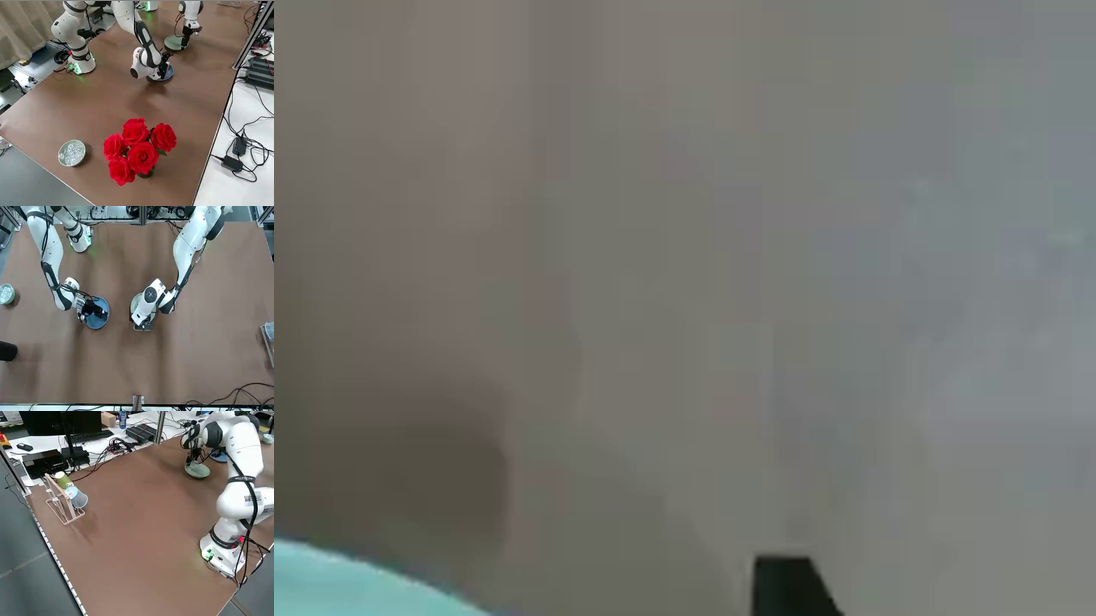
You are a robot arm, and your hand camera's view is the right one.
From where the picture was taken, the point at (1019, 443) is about 20.4 centimetres away.
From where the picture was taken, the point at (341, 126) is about 15.1 centimetres away.
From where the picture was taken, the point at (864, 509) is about 19.5 centimetres away.
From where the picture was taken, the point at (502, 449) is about 17.0 centimetres away.
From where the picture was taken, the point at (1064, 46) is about 19.1 centimetres away.
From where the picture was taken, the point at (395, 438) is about 16.4 centimetres away.
